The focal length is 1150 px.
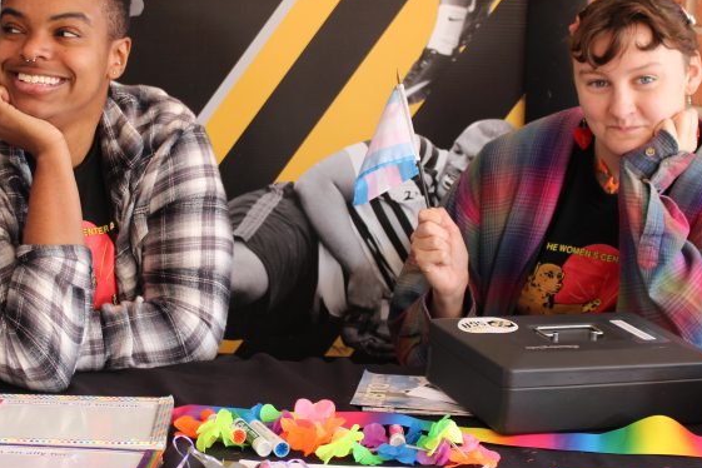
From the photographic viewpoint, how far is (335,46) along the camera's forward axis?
105 inches

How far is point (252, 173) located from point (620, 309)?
3.29 feet

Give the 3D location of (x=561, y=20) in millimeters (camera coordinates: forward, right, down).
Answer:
(2630, 474, -482)

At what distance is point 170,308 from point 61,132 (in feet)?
1.40

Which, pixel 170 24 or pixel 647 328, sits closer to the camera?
pixel 647 328

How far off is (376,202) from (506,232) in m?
0.57

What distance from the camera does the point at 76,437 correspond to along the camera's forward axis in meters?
1.51

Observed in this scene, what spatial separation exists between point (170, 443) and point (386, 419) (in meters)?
0.31

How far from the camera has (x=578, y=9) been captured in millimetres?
2624

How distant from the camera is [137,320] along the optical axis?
6.34ft

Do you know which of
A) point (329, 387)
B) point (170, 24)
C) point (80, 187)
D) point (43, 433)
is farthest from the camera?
point (170, 24)

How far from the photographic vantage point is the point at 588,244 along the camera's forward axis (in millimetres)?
2181

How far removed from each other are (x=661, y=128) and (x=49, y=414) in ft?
3.64

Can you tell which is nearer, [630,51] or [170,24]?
[630,51]

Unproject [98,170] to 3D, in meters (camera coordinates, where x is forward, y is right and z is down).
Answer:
(2.20, -0.49, -0.12)

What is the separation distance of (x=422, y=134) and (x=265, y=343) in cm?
62

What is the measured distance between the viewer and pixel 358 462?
147 centimetres

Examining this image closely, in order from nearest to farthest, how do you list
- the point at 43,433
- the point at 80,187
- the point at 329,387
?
the point at 43,433, the point at 329,387, the point at 80,187

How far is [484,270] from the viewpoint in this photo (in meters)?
2.27

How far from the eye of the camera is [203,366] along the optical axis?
1.94m

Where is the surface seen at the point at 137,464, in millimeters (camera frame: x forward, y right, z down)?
(1417, -264, 285)

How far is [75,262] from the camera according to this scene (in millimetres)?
1851

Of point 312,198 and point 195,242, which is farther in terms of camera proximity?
point 312,198
